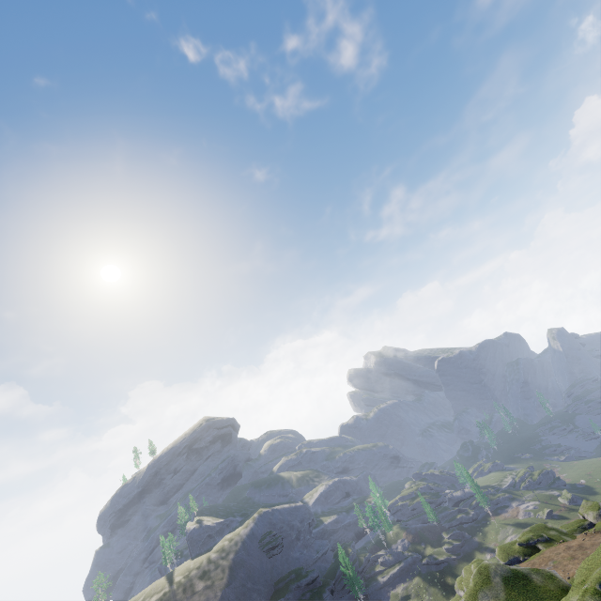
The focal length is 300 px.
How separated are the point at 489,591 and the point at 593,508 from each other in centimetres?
3489

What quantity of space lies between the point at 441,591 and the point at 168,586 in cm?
7023

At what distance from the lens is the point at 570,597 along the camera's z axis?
910 inches

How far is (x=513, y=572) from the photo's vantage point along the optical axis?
91.4ft

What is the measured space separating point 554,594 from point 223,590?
81448mm

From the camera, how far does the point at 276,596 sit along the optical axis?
7750 cm

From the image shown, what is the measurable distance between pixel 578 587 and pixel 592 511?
34792 mm

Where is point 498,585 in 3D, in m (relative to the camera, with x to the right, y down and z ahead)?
(17.97, 25.90, 27.31)

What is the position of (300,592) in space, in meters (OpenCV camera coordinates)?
(-0.12, 74.77, 77.06)

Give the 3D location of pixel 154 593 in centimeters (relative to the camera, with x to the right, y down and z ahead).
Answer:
(-3812, 7660, 7844)

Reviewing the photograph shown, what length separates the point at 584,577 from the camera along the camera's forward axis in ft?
77.1

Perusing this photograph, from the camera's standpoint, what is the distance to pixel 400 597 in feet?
255

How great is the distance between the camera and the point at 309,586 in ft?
256

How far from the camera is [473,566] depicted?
43875 mm

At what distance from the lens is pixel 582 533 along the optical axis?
42.7m

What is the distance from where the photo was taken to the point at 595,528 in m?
43.2

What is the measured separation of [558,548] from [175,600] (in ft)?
282

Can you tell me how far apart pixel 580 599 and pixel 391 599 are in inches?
3122
